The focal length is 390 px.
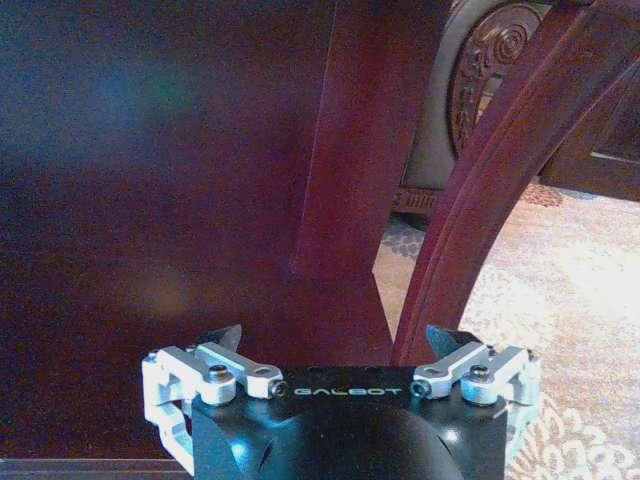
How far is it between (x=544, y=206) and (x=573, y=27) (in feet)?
4.831

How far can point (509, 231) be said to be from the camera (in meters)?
1.344

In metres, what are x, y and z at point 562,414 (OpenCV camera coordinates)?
(0.499, 0.348, 0.783)

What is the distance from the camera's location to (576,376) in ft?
2.854

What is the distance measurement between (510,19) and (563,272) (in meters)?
0.746

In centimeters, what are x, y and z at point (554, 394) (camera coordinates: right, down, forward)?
(50.5, 32.2, 82.0)

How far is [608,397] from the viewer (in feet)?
2.746

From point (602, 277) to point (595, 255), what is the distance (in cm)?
13.0

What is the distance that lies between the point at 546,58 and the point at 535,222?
1300 millimetres

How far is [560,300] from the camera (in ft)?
3.549

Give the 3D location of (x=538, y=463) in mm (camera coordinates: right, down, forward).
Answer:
(399, 396, 694)

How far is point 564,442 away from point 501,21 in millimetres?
913

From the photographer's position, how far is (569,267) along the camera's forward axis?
4.008 feet

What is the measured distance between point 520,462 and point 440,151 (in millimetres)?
751

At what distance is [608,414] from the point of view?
801mm

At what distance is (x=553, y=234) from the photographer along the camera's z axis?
1.373m

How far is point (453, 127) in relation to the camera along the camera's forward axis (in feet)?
3.397

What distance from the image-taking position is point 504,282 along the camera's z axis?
3.632ft
